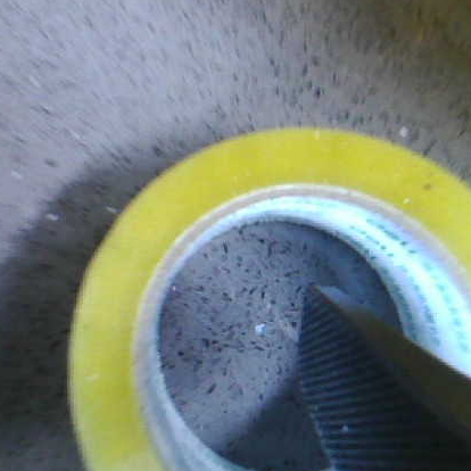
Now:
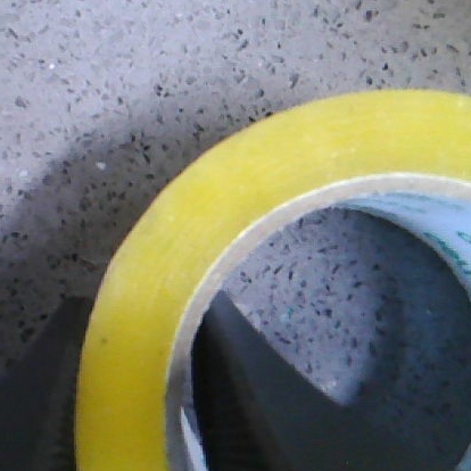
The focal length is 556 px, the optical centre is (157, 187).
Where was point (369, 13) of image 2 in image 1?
[317, 91]
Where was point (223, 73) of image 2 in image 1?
[205, 136]
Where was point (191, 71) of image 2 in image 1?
[180, 135]
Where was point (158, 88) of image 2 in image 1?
[155, 149]
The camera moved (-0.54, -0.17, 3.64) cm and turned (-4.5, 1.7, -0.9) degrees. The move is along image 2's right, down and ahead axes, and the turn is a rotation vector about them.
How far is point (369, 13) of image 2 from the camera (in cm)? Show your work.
In image 1: (317, 91)
Lens distortion: small
Without the rotation = (317, 91) rotated by (4.5, -1.7, 0.9) degrees = (304, 49)
Shift in x = 304 − 369 = -65 px
Pixels from centre = 304 − 157 = 147 px
Depth = (focal length × move right − pixels from centre × move ahead) / shift = (556 × (-0.54) − 147 × 3.64) / (-65) = (-300.24 − 535.08) / (-65) = -835.32 / (-65) = 12.9 cm
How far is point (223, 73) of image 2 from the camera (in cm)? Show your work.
In image 1: (205, 136)
Lens distortion: small
Without the rotation = (205, 136) rotated by (4.5, -1.7, 0.9) degrees = (190, 92)
Shift in x = 190 − 223 = -33 px
Pixels from centre = 190 − 157 = 33 px
Depth = (focal length × move right − pixels from centre × move ahead) / shift = (556 × (-0.54) − 33 × 3.64) / (-33) = (-300.24 − 120.12) / (-33) = -420.36 / (-33) = 12.7 cm
